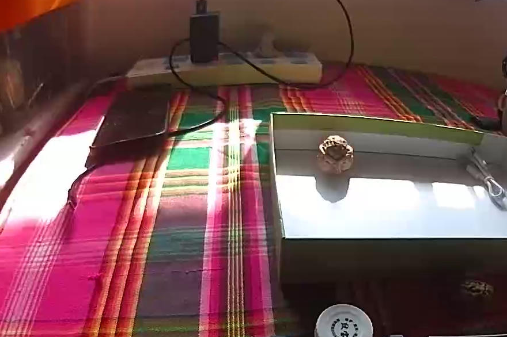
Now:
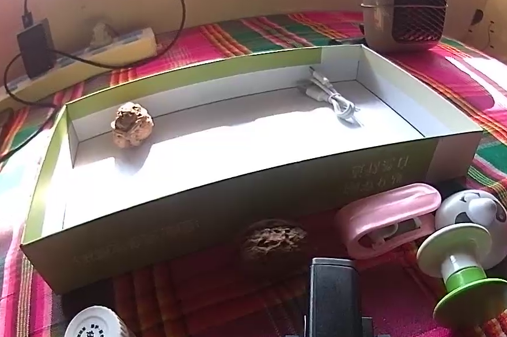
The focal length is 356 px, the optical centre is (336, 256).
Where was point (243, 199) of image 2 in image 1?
[454, 253]
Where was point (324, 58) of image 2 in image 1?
[483, 143]
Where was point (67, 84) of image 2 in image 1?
[231, 82]
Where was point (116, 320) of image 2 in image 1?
[367, 319]
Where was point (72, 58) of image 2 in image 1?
[241, 59]
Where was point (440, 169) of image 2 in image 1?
out of view
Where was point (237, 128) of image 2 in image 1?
[418, 186]
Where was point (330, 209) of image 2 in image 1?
[493, 273]
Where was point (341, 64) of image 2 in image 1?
[493, 150]
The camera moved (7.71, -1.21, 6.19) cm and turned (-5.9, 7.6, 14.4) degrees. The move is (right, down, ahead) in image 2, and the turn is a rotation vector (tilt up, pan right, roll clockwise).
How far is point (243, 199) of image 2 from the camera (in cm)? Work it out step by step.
In image 1: (454, 253)
Lens distortion: small
With the camera's turn undone = (454, 253) rotated by (5.9, -7.6, -14.4) degrees = (396, 194)
Disparity in x = 396 - 243 = 153 px
Pixels from centre = 396 - 336 = 60 px
Depth = (focal length · move right - pixels from centre · move ahead) / disparity = (356 · 7.71 - 60 · 6.19) / 153 = (2744.76 - 371.4) / 153 = 2373.36 / 153 = 15.5 cm
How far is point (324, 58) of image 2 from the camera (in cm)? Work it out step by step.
In image 1: (483, 143)
Lens distortion: too large to triangulate
Depth ≈ 25.9 cm
